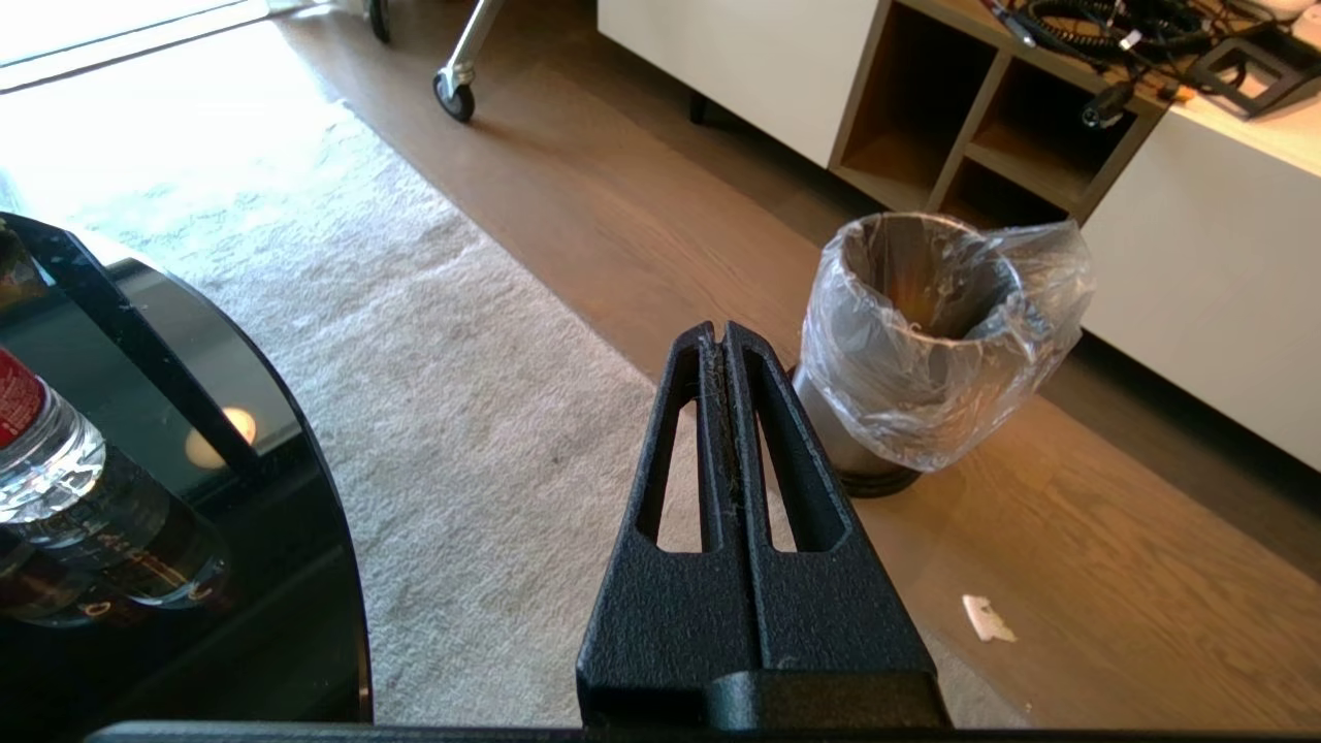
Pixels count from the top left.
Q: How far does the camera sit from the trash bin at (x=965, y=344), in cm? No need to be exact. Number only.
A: 65
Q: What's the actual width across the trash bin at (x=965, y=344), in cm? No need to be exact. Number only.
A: 25
